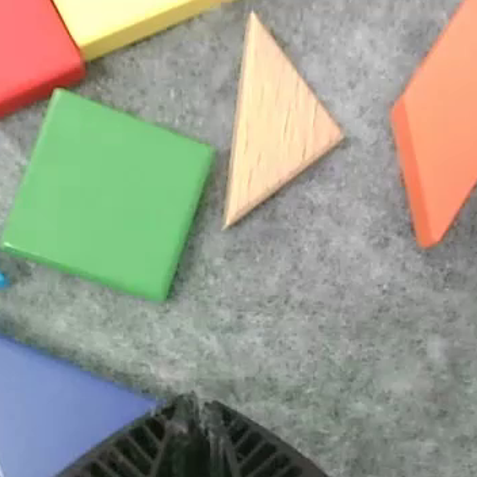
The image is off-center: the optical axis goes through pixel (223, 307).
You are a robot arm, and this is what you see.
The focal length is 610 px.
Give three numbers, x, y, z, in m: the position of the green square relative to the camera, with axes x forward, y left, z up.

(0.127, 0.024, 0.022)

